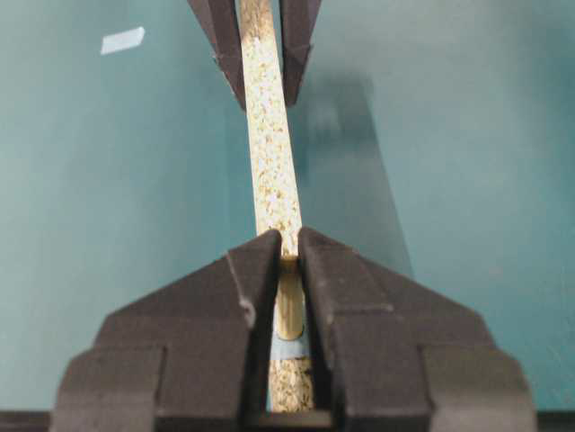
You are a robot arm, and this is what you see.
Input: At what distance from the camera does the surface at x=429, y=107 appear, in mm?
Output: approx. 302 mm
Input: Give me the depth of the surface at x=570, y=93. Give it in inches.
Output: approx. 11.4 in
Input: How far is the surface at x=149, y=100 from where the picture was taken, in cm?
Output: approx. 33.6 cm
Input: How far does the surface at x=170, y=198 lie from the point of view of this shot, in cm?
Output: approx. 29.2 cm
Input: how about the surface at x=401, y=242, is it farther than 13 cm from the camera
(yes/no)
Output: yes
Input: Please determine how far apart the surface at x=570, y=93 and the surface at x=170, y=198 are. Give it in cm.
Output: approx. 20.5 cm
